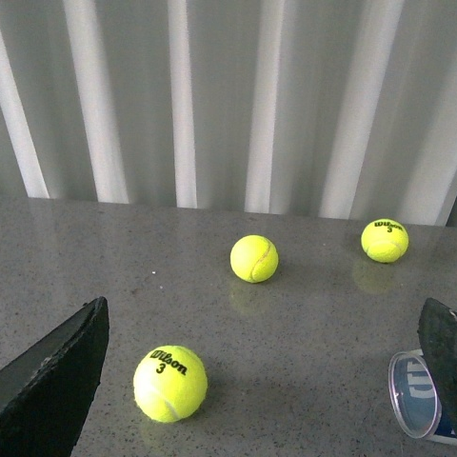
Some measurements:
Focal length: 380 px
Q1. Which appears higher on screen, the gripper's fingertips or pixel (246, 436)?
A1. In the camera image, the gripper's fingertips appear higher than pixel (246, 436).

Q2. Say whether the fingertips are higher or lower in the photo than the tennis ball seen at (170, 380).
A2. In the photo, the fingertips appear higher than the tennis ball seen at (170, 380).

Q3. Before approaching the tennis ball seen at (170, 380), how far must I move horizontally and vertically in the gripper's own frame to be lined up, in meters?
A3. It's 0.057m left and 0.206m down.

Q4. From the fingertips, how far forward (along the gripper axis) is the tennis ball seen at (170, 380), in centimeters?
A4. That'd be 14.5cm.

